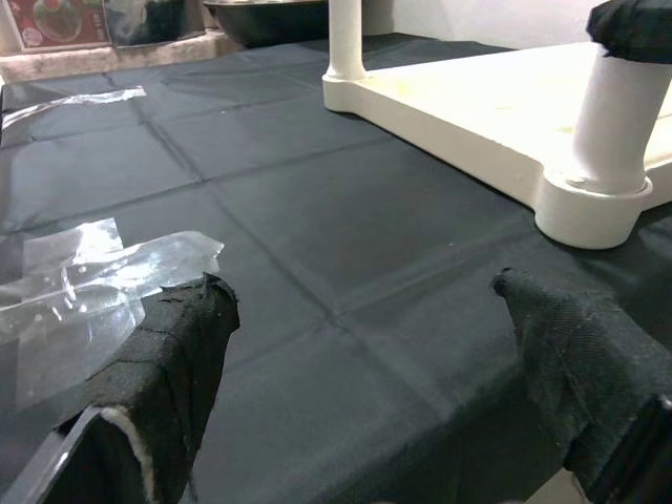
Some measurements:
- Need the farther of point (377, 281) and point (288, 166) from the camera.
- Point (288, 166) is the farther one.
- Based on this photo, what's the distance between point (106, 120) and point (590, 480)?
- Roughly 22.3 in.
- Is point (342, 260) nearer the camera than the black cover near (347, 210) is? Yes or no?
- Yes.
